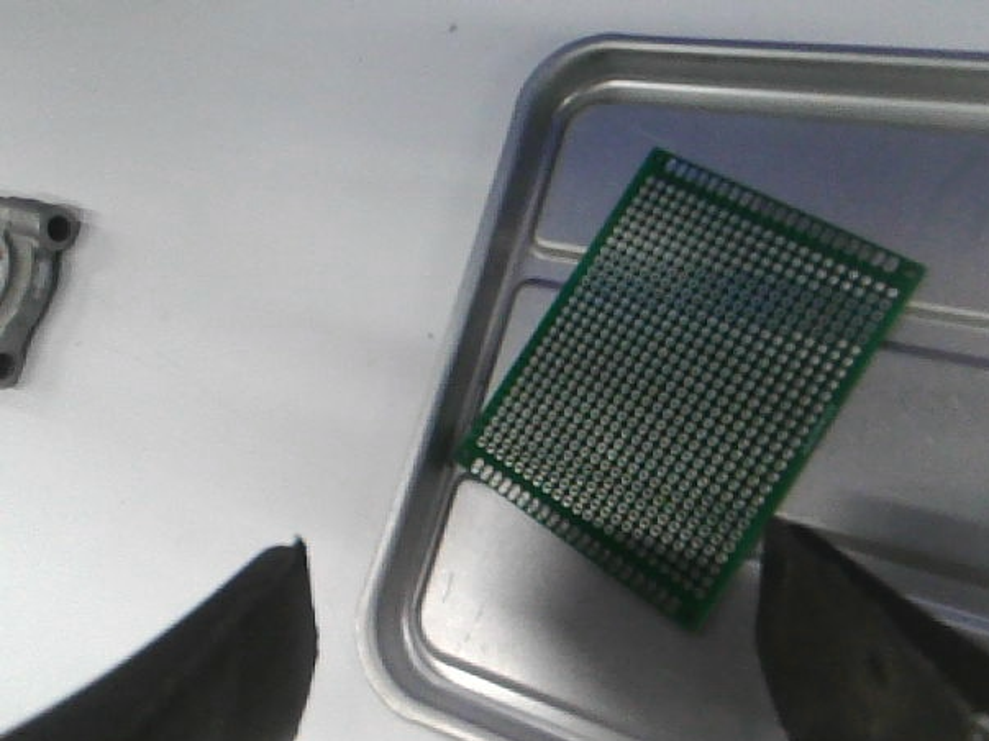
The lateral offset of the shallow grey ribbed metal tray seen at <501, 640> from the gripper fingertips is 7 millimeters to the left.
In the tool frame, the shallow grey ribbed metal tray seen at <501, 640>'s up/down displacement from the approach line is 37 millimeters down.
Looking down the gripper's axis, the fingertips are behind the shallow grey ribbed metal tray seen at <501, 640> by 37 millimeters.
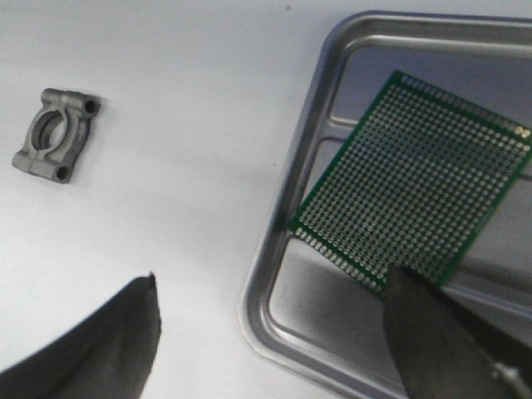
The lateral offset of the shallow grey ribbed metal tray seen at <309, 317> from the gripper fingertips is 15 millimeters to the right.
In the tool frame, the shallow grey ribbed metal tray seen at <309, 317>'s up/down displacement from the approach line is 34 millimeters down.
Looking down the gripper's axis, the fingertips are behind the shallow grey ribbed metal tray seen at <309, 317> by 37 millimeters.
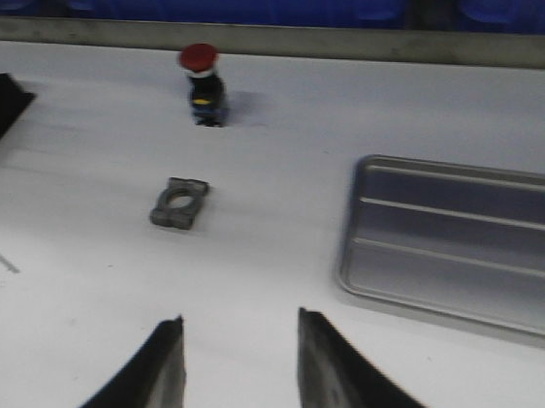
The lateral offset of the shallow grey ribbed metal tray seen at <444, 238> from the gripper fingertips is 164 millimeters to the right.
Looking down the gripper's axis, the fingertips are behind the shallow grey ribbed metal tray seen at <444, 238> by 256 millimeters.
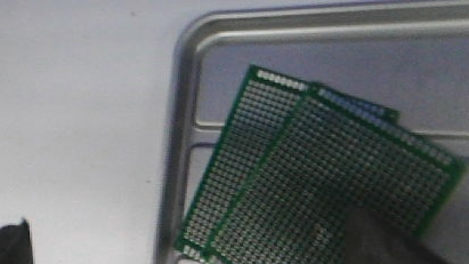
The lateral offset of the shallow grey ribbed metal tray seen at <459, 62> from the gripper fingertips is 96 millimeters to the right.
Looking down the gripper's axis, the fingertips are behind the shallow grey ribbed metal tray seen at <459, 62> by 97 millimeters.
